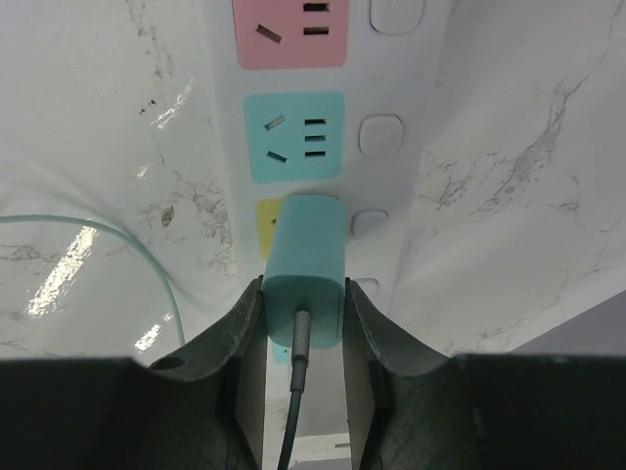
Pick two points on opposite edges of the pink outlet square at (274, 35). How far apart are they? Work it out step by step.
Physical size ≈ 4.1 cm
Edges: (236, 35), (346, 35)
Size in pixels = 346 − 236 = 110 px
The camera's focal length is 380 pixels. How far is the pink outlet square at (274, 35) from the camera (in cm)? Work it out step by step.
Distance from the camera = focal length × physical size ÷ size in pixels = 380 × 4.1 ÷ 110 = 14.2 cm
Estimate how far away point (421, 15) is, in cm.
14.0
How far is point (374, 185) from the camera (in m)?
0.19
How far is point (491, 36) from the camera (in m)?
0.15
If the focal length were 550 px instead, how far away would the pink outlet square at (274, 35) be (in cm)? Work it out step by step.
Distance from the camera = focal length × physical size ÷ size in pixels = 550 × 4.1 ÷ 110 = 20.5 cm
